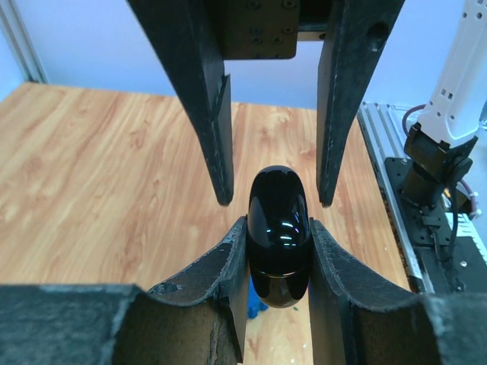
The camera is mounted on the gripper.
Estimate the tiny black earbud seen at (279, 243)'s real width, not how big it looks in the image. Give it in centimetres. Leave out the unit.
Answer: 2.3
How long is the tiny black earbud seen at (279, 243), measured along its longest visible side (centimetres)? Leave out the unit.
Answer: 5.6
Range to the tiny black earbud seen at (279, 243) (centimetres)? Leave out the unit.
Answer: 10.8
